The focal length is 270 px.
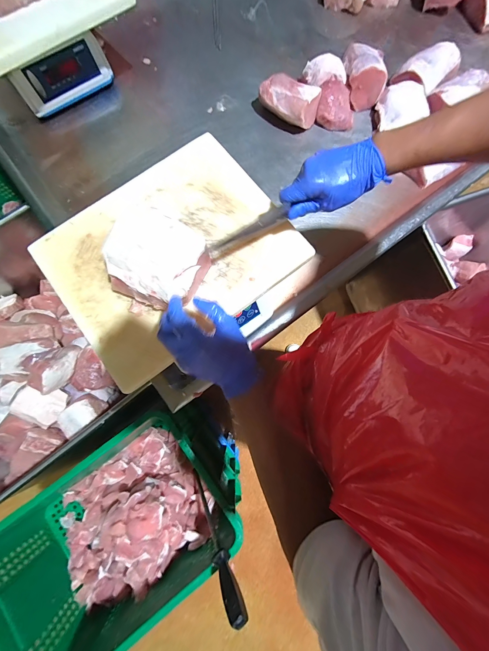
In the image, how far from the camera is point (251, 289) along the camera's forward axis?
1.437 ft

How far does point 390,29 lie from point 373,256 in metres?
0.87

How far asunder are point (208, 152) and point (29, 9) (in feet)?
1.76

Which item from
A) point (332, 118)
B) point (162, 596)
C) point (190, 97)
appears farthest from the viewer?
point (190, 97)

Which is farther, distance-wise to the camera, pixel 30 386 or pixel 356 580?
pixel 30 386

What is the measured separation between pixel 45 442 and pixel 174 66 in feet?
3.83

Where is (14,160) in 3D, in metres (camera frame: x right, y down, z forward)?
(-0.575, -0.414, 0.678)

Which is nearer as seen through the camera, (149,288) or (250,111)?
(149,288)

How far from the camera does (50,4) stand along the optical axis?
585mm

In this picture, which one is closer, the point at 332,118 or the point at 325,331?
the point at 325,331

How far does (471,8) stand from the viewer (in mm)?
828

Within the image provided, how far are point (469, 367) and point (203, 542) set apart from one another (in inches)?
30.84

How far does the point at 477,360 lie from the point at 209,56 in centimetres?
106.7

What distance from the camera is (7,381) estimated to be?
818 millimetres

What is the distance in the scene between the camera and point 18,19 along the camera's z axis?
0.57 m

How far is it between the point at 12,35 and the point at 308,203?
2.428 ft

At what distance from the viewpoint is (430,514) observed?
0.14m

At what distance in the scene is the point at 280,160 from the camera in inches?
28.03

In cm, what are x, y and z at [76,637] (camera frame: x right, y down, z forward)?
(-41.4, 76.8, 66.7)

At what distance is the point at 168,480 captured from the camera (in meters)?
0.78

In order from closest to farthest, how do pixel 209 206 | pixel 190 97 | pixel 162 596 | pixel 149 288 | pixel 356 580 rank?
pixel 356 580, pixel 149 288, pixel 209 206, pixel 162 596, pixel 190 97

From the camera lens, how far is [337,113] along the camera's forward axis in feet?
2.30

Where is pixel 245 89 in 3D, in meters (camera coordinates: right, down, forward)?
(0.004, -0.662, 0.760)
